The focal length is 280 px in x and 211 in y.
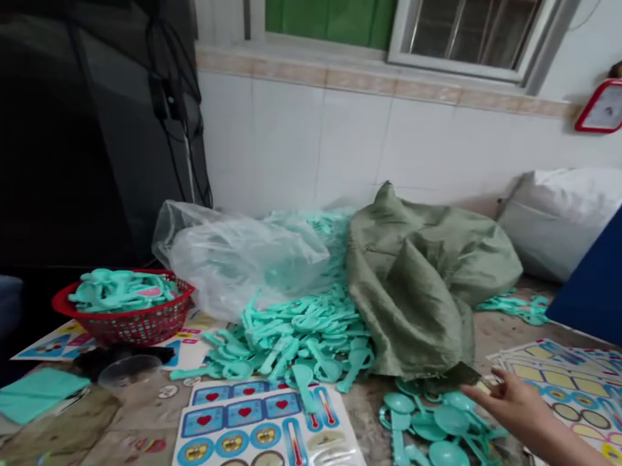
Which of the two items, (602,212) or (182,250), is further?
(602,212)

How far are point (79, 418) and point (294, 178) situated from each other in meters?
1.104

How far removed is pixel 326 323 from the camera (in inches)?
19.43

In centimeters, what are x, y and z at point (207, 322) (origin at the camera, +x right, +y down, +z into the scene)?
(-20.4, 23.6, 54.9)

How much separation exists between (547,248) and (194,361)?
103.1cm

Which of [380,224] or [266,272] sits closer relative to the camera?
[266,272]

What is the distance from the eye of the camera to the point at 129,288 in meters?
0.473

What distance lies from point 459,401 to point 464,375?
5.2 cm

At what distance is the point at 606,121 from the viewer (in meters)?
1.078

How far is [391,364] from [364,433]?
119 millimetres

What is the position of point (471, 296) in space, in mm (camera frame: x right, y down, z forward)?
(406, 212, 645)

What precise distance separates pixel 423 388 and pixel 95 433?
0.447 metres

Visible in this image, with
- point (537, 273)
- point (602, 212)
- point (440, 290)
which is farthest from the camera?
point (537, 273)

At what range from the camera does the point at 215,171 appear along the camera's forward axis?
123.0 centimetres

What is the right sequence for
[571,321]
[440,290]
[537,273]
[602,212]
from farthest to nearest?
[537,273], [602,212], [571,321], [440,290]

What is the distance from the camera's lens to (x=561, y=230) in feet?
2.579

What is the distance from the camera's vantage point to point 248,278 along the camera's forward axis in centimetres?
55.9

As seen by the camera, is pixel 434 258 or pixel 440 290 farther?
pixel 434 258

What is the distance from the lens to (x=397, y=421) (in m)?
0.327

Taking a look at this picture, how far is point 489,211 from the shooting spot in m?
1.010

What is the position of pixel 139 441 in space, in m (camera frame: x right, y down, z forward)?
(-0.207, 0.334, 0.311)

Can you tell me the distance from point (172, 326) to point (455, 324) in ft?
1.620

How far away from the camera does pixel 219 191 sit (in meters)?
1.243
